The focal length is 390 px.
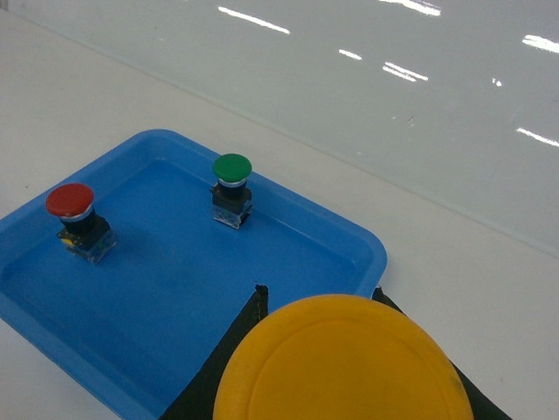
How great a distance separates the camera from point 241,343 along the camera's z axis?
2.65 inches

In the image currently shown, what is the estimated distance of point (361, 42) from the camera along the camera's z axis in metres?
0.48

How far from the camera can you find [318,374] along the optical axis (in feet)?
0.21

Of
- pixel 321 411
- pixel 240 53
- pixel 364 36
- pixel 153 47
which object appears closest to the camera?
pixel 321 411

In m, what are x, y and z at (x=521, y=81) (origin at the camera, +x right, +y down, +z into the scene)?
(0.270, -0.143, 0.423)

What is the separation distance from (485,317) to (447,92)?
262 millimetres

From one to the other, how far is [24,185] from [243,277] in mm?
284

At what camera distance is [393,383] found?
0.06 meters

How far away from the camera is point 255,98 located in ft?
1.89

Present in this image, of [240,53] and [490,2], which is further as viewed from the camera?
[240,53]

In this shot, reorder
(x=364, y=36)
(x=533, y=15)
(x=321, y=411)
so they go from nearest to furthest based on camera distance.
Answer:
(x=321, y=411)
(x=533, y=15)
(x=364, y=36)

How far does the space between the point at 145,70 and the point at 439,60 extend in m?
0.46

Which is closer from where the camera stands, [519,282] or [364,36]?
[519,282]

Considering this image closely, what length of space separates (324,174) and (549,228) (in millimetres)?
280

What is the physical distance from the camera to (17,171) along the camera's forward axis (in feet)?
1.50

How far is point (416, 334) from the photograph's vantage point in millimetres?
69

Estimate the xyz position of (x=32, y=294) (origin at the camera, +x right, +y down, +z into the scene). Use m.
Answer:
(-0.225, 0.078, 0.345)

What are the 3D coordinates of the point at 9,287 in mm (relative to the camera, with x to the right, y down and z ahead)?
(-248, 71, 348)

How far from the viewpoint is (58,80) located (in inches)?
23.64

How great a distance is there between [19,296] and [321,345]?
0.37 m

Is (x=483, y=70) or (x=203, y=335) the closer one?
(x=203, y=335)

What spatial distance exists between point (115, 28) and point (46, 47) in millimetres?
126

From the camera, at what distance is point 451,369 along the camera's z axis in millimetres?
66
